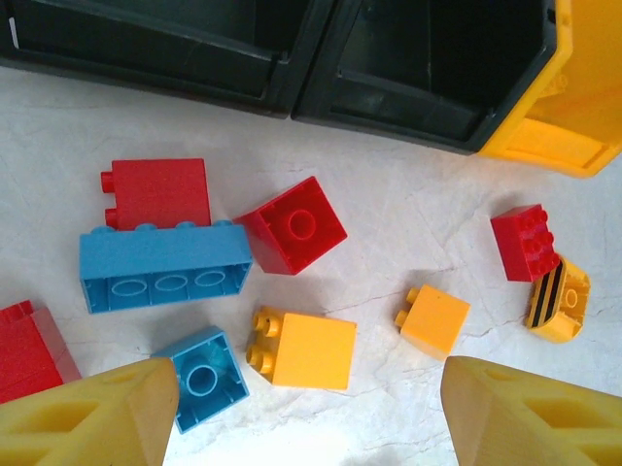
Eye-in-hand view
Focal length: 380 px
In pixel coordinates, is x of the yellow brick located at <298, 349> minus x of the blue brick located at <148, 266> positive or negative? Positive.
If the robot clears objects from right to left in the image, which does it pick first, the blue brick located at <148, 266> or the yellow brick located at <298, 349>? The yellow brick.
